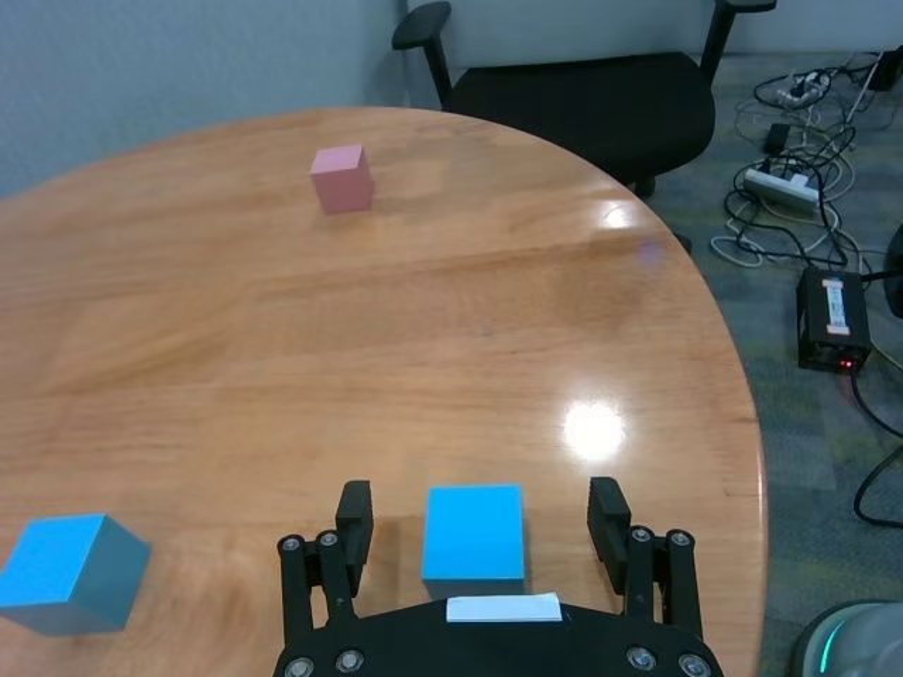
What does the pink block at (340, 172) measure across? I'd estimate 35 mm.
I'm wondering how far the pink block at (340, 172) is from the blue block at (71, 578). It's about 247 mm.
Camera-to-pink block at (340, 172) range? I'd estimate 335 mm.
